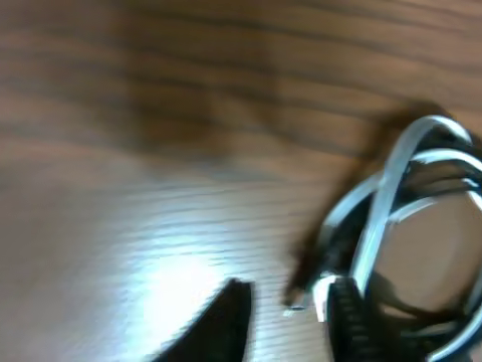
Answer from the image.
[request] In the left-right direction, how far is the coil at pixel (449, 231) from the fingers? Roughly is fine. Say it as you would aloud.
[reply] right by nine centimetres
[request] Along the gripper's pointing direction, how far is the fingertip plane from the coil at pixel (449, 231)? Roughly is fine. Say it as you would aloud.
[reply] eight centimetres
